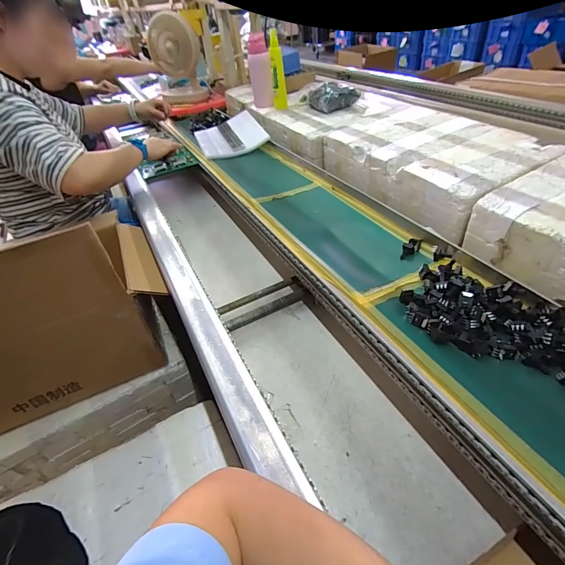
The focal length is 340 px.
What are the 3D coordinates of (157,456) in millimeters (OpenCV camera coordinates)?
(-219, 307, 601)

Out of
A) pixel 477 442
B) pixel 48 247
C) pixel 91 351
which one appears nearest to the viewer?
pixel 477 442

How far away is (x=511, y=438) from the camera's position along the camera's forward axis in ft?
1.091

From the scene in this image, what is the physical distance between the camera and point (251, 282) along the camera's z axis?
74.2cm

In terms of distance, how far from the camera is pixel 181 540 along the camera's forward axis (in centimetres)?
20.9

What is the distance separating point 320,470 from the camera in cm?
43.5

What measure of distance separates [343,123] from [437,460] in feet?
2.805

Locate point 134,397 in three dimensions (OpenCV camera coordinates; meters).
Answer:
(-0.317, 0.245, 0.730)

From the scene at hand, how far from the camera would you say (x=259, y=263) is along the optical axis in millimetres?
795

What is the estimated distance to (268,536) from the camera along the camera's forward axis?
9.59 inches

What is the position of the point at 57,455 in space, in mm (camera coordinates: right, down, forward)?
(-460, 352, 697)

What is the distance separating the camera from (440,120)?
851mm

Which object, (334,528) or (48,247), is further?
(48,247)

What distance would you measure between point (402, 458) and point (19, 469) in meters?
0.720

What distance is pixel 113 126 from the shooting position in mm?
1467

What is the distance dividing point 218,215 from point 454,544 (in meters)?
0.879

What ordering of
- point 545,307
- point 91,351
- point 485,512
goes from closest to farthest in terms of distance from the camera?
point 485,512
point 545,307
point 91,351

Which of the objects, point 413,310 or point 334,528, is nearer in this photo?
point 334,528

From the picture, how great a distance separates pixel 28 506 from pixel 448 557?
2.025 ft

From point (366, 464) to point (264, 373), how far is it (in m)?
0.198

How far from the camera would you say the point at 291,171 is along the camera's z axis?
0.934 metres

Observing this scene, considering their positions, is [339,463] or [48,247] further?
[48,247]

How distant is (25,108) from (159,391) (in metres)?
0.715
